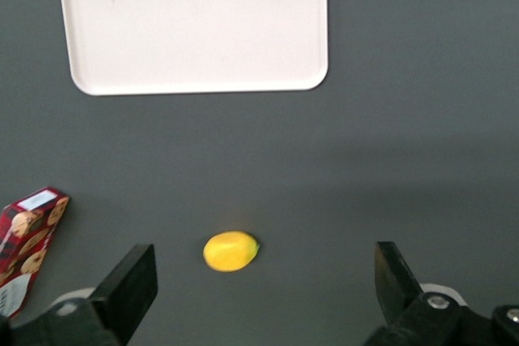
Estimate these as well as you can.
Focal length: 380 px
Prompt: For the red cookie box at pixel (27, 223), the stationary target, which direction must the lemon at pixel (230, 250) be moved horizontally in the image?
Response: left

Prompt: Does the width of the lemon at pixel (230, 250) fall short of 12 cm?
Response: yep

